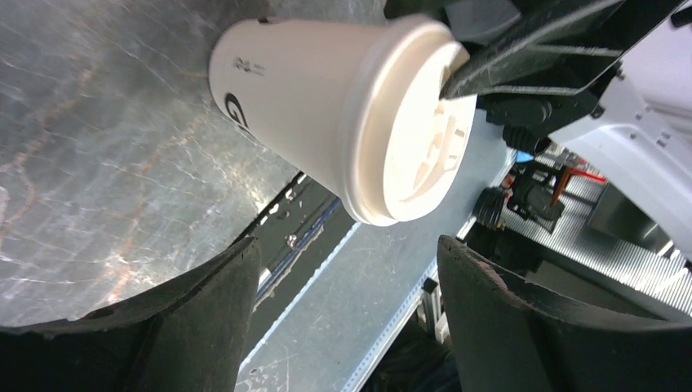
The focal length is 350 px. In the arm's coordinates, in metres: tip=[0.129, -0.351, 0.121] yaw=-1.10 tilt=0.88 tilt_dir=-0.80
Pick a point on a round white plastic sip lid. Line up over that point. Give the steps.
Round white plastic sip lid: pixel (405, 149)
Spot straight below the gripper: (202, 153)
Gap right in the picture: about 0.028 m
Gap up in the picture: about 0.034 m
Picture right, in the arm's axes = (cos(yaw), sin(yaw)) = (cos(-1.10), sin(-1.10)) = (0.454, -0.891)
Picture up, in the arm's axes = (-sin(yaw), cos(yaw)) = (0.891, 0.454)
Move = gap right * picture right + gap up * picture up = 0.028 * (0.454, -0.891) + 0.034 * (0.891, 0.454) = (0.043, -0.010) m
Target = tip + move = (0.129, -0.351) + (0.043, -0.010) = (0.172, -0.361) m
Length of the move = sqrt(0.043^2 + (-0.010)^2) = 0.044 m
Lined up already (within 0.02 m)? 0.044 >= 0.02, so no
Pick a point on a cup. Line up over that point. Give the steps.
Cup: pixel (325, 86)
Spot straight below the gripper: (202, 153)
Gap right in the picture: about 0.015 m
Gap up in the picture: about 0.056 m
Picture right, in the arm's axes = (cos(yaw), sin(yaw)) = (cos(-1.10), sin(-1.10)) = (0.454, -0.891)
Picture up, in the arm's axes = (-sin(yaw), cos(yaw)) = (0.891, 0.454)
Move = gap right * picture right + gap up * picture up = 0.015 * (0.454, -0.891) + 0.056 * (0.891, 0.454) = (0.057, 0.012) m
Target = tip + move = (0.129, -0.351) + (0.057, 0.012) = (0.186, -0.339) m
Length of the move = sqrt(0.057^2 + 0.012^2) = 0.058 m
Lined up already (within 0.02 m)? 0.058 >= 0.02, so no
